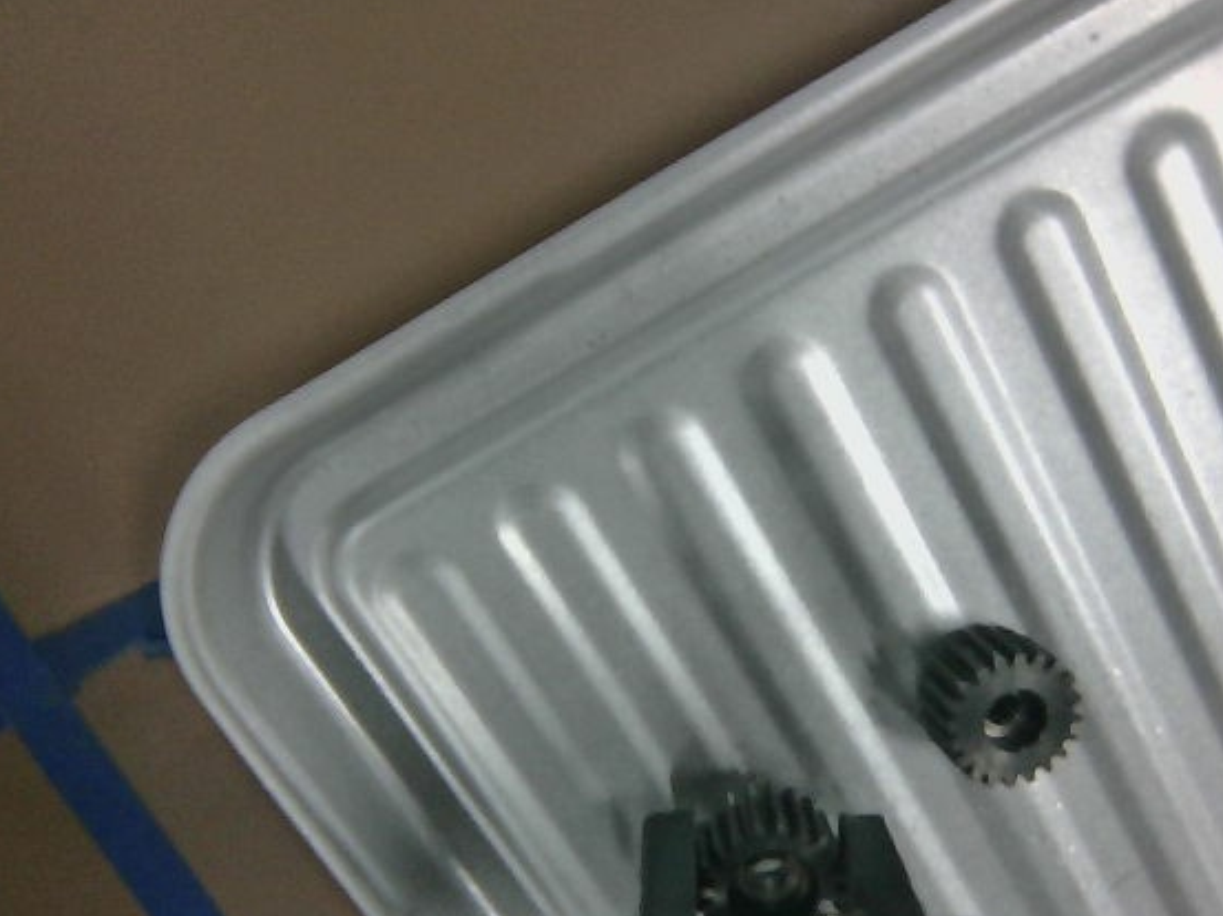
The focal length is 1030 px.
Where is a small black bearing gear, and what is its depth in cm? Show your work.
Pixel: (998, 698)
Edges: (943, 640), (1051, 761)
Size in pixels = √((1051 - 943)² + (761 - 640)²) = 162 px
Actual size ≈ 2.3 cm
Depth = focal length · actual size / size in pixels = 1030 · 2.3 / 162 = 14.6 cm
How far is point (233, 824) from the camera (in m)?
0.158
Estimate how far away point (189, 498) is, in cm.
13.0
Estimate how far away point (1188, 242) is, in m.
0.147
